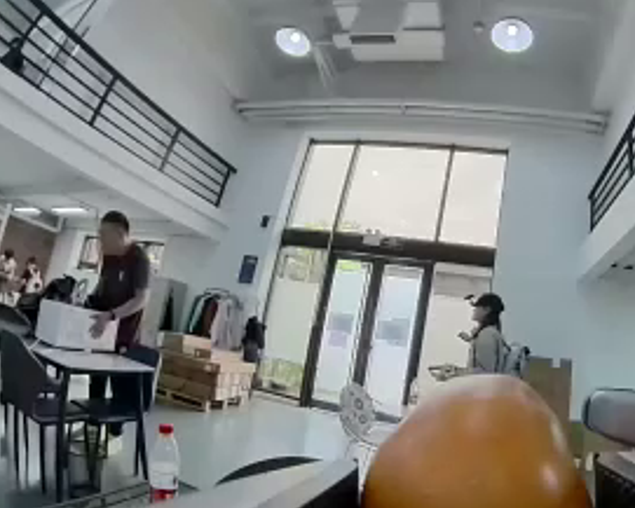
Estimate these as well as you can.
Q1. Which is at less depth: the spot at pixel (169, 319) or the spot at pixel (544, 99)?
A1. The spot at pixel (544, 99)

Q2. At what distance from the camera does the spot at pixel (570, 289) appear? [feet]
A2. 11.9ft

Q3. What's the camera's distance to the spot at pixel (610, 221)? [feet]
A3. 8.6ft

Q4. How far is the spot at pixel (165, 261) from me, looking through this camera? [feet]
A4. 21.7ft

